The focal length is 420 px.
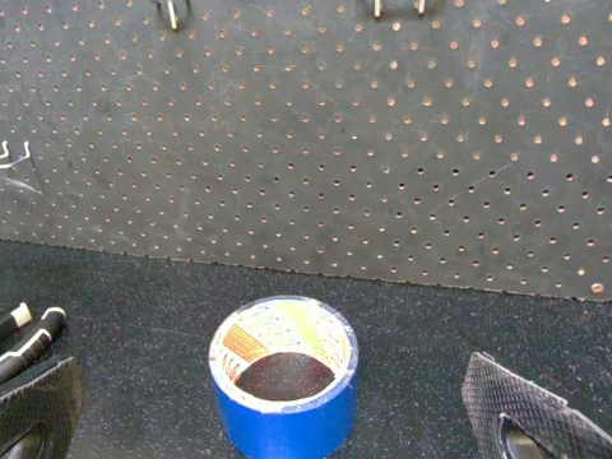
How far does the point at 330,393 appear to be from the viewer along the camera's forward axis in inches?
8.83

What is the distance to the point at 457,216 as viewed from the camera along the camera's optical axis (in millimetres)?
347

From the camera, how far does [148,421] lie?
0.259 metres

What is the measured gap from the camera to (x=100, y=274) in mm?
398

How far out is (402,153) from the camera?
0.333 meters

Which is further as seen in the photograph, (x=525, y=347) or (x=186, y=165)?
(x=186, y=165)

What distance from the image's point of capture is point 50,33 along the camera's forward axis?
0.345m

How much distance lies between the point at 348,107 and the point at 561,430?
28.5cm

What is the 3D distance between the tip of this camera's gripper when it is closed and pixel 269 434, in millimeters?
143

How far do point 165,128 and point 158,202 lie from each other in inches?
2.90

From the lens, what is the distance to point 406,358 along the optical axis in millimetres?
306

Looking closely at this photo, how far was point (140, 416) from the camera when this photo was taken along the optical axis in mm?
262

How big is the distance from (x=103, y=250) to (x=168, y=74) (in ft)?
0.677

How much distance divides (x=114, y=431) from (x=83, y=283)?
180mm

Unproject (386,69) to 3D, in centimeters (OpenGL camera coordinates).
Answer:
(5.8, 11.7, -31.0)

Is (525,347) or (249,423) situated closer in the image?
(249,423)

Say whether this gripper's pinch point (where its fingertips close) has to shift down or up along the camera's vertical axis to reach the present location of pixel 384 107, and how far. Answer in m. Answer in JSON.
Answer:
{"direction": "up", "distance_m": 0.123}

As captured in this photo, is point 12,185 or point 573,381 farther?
point 12,185

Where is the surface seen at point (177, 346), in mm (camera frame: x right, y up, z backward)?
(-100, -91, -316)

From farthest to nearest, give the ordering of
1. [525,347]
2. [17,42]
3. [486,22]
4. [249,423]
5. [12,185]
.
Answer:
[12,185] → [17,42] → [525,347] → [486,22] → [249,423]

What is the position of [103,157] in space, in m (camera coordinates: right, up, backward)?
(-0.194, 0.069, -0.387)

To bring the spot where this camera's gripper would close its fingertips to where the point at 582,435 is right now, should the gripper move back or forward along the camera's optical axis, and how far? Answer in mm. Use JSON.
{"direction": "back", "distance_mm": 30}

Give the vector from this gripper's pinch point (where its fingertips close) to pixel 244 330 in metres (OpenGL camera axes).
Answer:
(-0.034, -0.036, -0.177)

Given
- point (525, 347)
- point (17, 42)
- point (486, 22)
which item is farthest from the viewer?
point (17, 42)

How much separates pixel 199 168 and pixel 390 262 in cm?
19.0

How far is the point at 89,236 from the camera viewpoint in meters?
0.429

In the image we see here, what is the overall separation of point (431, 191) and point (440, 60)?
0.098 m
